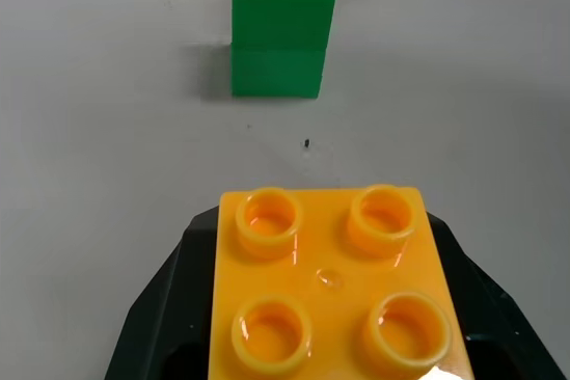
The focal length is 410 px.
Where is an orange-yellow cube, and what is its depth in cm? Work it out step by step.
Pixel: (336, 336)
Endpoints: (213, 313), (453, 308)
Apparent size = sqrt((453 - 213)^2 + (313 - 308)^2) = 240 px
Physical size: about 3.6 cm
Distance = focal length * physical size / apparent size = 410 * 3.6 / 240 = 6.2 cm
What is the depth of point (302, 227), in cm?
6.9
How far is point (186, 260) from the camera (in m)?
0.072
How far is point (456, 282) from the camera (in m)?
0.069
